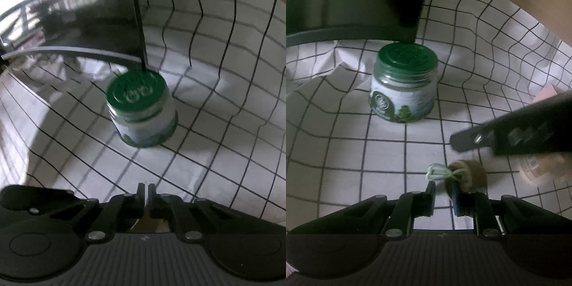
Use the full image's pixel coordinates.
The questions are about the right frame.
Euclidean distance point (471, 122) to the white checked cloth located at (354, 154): 165 mm
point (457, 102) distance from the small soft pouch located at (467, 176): 137 mm
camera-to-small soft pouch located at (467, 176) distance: 155 mm
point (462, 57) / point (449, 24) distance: 64 mm
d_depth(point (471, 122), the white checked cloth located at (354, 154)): 63 mm
